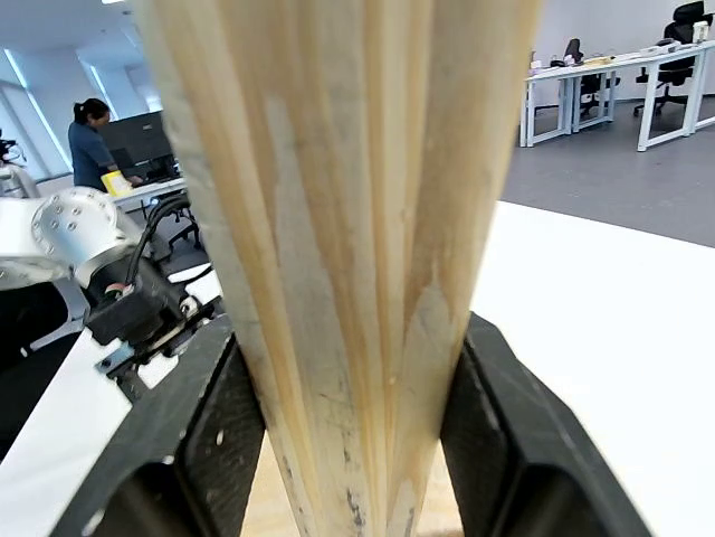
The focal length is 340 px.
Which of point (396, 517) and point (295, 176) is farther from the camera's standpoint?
point (396, 517)

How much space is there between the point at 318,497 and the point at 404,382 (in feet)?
0.15

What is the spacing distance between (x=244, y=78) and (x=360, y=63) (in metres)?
0.02

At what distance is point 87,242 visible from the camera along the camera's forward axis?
266 millimetres

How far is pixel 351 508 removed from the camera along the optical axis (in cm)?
8.8

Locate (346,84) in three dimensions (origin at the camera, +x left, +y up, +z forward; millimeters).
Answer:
(1, 35, 57)

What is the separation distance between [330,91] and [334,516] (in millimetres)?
100

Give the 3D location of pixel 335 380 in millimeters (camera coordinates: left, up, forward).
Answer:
(4, -18, 69)

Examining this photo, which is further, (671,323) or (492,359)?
(671,323)

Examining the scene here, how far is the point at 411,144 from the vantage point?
61mm

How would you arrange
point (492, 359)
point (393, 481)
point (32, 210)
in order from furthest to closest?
point (32, 210)
point (393, 481)
point (492, 359)

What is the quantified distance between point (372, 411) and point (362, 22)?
70mm

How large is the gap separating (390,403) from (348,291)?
2.7 cm

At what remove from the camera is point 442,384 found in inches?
2.81

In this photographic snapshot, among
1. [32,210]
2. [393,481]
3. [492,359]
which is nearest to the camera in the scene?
[492,359]

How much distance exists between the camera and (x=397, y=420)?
2.91 inches

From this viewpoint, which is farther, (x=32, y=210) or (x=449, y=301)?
(x=32, y=210)

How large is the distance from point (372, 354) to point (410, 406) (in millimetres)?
17

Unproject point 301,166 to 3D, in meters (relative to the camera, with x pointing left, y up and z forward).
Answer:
(0.009, 0.022, 0.061)

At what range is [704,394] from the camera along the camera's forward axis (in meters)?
0.23

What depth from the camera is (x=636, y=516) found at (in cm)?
5.5

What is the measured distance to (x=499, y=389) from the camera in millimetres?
58

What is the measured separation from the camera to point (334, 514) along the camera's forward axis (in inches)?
3.57
